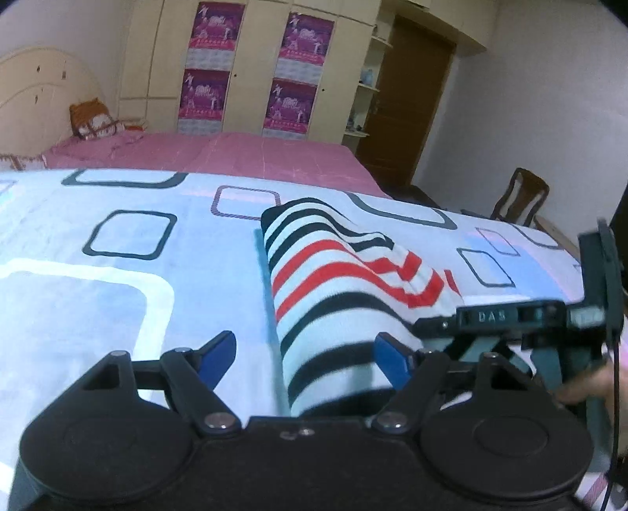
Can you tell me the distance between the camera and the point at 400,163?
3091mm

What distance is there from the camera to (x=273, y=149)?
5.105 feet

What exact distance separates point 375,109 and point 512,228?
2460 millimetres

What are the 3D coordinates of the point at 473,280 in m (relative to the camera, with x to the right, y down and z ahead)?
(0.263, 0.024, 0.407)

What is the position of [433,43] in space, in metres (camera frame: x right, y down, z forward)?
(1.349, -2.362, 2.217)

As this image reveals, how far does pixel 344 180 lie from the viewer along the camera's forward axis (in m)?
1.363

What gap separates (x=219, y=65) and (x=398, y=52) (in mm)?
1765

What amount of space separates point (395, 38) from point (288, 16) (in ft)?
3.911

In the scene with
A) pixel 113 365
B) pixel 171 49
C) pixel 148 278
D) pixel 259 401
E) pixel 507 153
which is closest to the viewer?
pixel 113 365

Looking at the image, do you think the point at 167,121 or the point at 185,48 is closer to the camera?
the point at 185,48

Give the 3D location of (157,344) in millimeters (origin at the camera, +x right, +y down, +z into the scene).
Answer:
(-119, 62, 204)

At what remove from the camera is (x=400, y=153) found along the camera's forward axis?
9.903ft

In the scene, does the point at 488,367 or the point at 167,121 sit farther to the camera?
the point at 167,121

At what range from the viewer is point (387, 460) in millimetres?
46

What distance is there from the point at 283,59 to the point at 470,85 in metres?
1.950

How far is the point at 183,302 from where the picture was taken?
0.248m

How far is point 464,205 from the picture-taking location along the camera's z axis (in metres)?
2.531

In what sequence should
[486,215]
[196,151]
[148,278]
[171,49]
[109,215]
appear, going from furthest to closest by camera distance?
1. [486,215]
2. [171,49]
3. [196,151]
4. [109,215]
5. [148,278]

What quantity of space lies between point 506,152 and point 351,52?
1.578 metres

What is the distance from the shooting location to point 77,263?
9.70 inches

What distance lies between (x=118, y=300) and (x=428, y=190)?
11.152 feet

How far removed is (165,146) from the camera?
1.448 metres

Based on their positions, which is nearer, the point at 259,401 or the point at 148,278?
the point at 259,401
